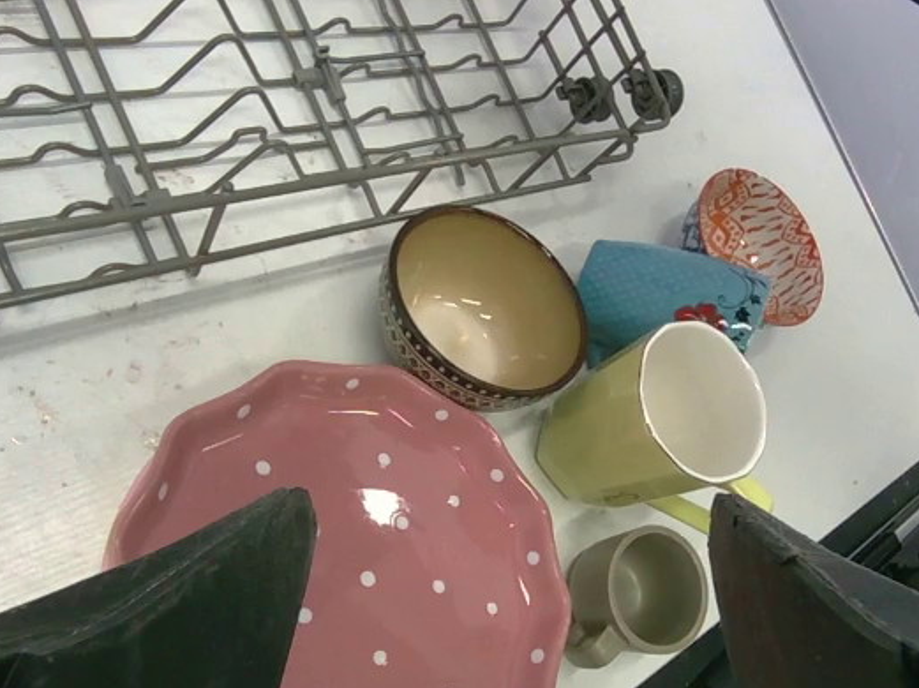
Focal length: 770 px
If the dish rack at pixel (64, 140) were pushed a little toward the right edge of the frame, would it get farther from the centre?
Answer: no
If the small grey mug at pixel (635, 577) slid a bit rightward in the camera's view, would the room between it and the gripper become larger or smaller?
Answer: larger
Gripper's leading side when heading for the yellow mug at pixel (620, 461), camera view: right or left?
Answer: right
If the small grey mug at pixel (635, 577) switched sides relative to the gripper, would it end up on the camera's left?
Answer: yes
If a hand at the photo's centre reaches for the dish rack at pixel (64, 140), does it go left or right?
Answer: left
